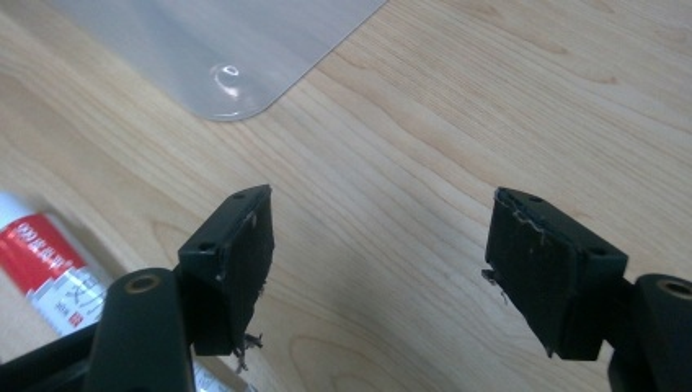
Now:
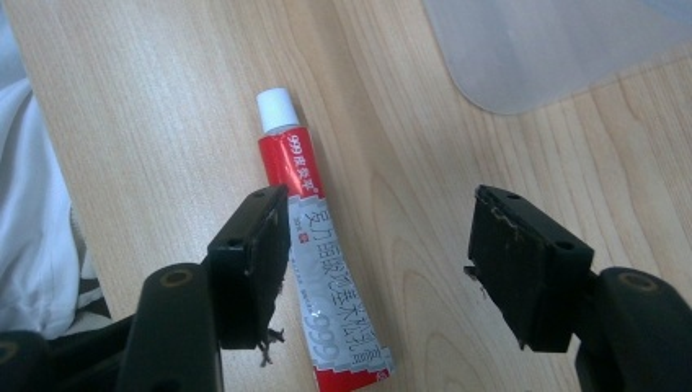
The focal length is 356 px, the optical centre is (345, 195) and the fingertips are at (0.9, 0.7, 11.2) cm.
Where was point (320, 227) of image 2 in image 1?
[88, 298]
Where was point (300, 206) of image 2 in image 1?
[56, 288]
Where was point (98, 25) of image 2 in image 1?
out of view
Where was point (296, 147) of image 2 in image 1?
[28, 234]
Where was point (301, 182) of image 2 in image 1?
[48, 263]
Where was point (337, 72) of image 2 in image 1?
[76, 158]
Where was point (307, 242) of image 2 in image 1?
[82, 321]
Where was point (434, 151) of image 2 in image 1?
[205, 175]
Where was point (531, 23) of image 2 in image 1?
[200, 18]
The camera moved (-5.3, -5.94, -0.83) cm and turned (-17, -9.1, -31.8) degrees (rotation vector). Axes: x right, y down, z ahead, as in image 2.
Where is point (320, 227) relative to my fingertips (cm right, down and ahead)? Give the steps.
In image 1: (88, 298)
Lens distortion: small
Corrected for the turn = (88, 298) rotated by (17, 9.1, 31.8) degrees = (174, 68)
Parallax in y = 68 - 227 = -159 px
Pixels from centre = 68 - 195 = -127 px
Depth = (focal length × move down - pixels from centre × move ahead) / parallax = (356 × (-5.94) - (-127) × (-0.83)) / (-159) = (-2114.64 - 105.41) / (-159) = -2220.05 / (-159) = 14.0 cm
Right of the camera = (x - centre x) × depth / focal length = (320 - 345) × 14.0 / 356 = -1.0 cm
Down from the camera = (y - centre y) × depth / focal length = (227 - 195) × 14.0 / 356 = 1.3 cm
Offset = (right, down, depth) - fingertips = (-1.0, 1.3, 14.0) - (0.9, 0.7, 11.2) = (-1.9, 0.6, 2.8) cm
Between the fingers? no
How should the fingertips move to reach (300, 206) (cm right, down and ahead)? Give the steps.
In image 1: (56, 288)
Lens distortion: small
Corrected for the turn = (56, 288) rotated by (17, 9.1, 31.8) degrees = (154, 44)
Parallax in y = 44 - 206 = -162 px
Pixels from centre = 44 - 195 = -151 px
Depth = (focal length × move down - pixels from centre × move ahead) / parallax = (356 × (-5.94) - (-151) × (-0.83)) / (-162) = (-2114.64 - 125.33) / (-162) = -2239.97 / (-162) = 13.8 cm
Right of the camera = (x - centre x) × depth / focal length = (300 - 345) × 13.8 / 356 = -1.7 cm
Down from the camera = (y - centre y) × depth / focal length = (206 - 195) × 13.8 / 356 = 0.4 cm
Offset = (right, down, depth) - fingertips = (-1.7, 0.4, 13.8) - (0.9, 0.7, 11.2) = (-2.6, -0.3, 2.6) cm
Between the fingers? no
